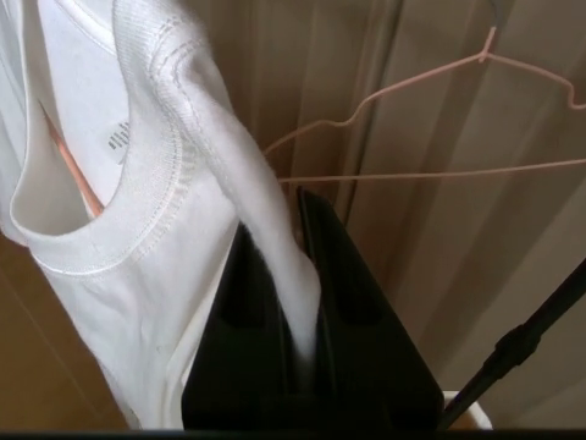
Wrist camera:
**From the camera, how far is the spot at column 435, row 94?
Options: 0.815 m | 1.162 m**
0.815 m

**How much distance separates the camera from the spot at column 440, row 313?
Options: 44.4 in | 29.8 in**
44.4 in

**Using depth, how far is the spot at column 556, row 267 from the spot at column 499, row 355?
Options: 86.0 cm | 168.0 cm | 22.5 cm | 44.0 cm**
44.0 cm

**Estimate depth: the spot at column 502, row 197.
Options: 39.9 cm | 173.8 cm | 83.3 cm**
83.3 cm

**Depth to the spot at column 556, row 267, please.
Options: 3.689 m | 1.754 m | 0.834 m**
0.834 m

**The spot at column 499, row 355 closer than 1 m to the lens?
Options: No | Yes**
Yes

